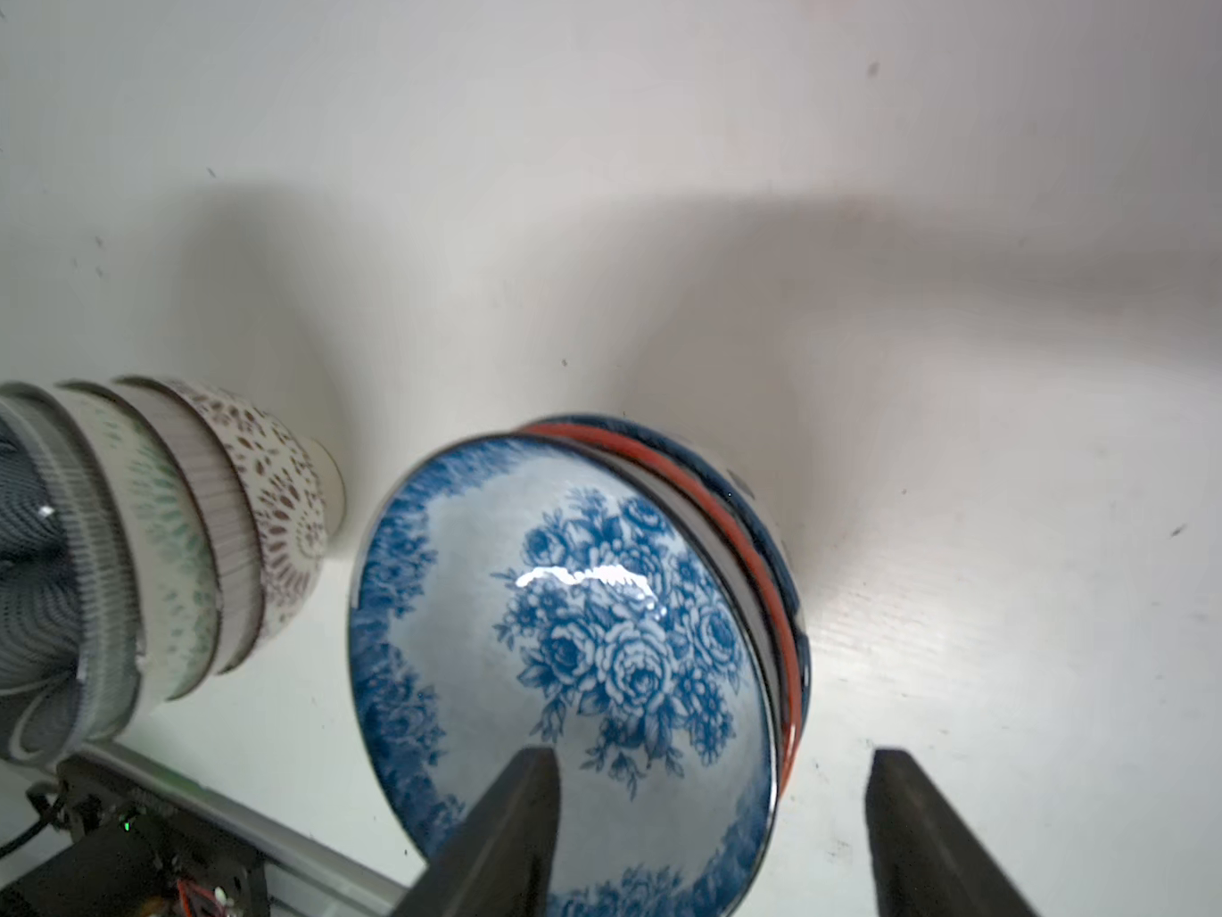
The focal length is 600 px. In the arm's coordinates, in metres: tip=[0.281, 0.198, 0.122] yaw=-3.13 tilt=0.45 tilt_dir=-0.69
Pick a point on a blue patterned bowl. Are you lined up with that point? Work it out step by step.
Blue patterned bowl: at (543, 612)
Spot straight below the gripper: (755, 674)
Offset right in the picture ≈ -0.073 m
Offset up in the picture ≈ -0.013 m (measured parallel to the ground, though from here the point appears above the landing spot)
Picture right, in the arm's axes = (cos(yaw), sin(yaw)) = (cos(-3.13), sin(-3.13)) = (-1.000, -0.012)
Picture up, in the arm's axes = (-sin(yaw), cos(yaw)) = (0.012, -1.000)
Move = offset right · picture right + offset up · picture up = -0.073 · (-1.000, -0.012) + (-0.013) · (0.012, -1.000) = (0.073, 0.014) m
Target = tip + move = (0.281, 0.198) + (0.073, 0.014) = (0.354, 0.212) m
Length of the move = √(0.073² + 0.014²) = 0.074 m
Lined up (within 0.02 m)? 0.074 ≥ 0.02, so no
